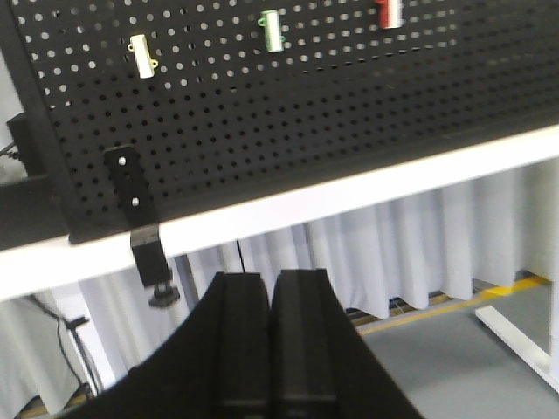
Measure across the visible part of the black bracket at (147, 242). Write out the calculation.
Physical size ≈ 18.3 cm
Edge pixels: (119, 147), (166, 306)
Size in pixels = √((166 − 119)² + (306 − 147)²) = 166 px
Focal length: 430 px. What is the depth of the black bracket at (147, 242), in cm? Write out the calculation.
Distance = focal length × physical size ÷ size in pixels = 430 × 18.3 ÷ 166 = 47.4 cm
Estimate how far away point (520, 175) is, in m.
1.45
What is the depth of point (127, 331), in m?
1.29
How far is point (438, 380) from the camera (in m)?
1.24
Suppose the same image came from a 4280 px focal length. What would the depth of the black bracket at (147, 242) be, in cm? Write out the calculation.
Distance = focal length × physical size ÷ size in pixels = 4280 × 18.3 ÷ 166 = 471.8 cm
